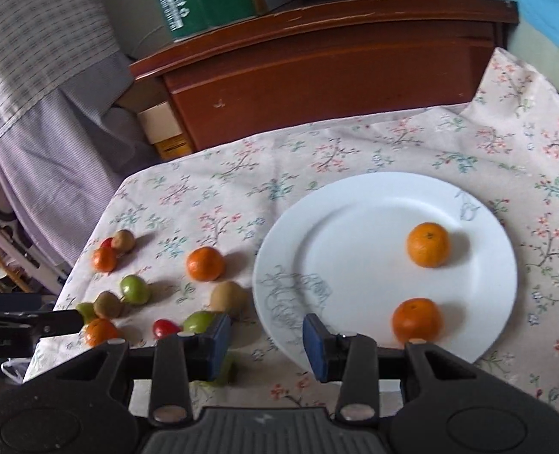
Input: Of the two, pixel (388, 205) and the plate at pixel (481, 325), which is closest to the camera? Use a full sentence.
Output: Of pixel (388, 205) and the plate at pixel (481, 325), the shallower in depth is the plate at pixel (481, 325).
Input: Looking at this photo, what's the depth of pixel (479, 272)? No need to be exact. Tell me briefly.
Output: Pixel (479, 272) appears at a camera distance of 20 centimeters.
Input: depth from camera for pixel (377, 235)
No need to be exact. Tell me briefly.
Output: Pixel (377, 235) lies at roughly 26 centimeters from the camera.
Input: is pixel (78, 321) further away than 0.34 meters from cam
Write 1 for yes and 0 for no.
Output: 0
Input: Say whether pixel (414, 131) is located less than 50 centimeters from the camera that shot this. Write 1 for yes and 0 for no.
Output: 1
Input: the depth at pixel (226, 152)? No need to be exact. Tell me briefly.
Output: The camera is separated from pixel (226, 152) by 42 centimeters.
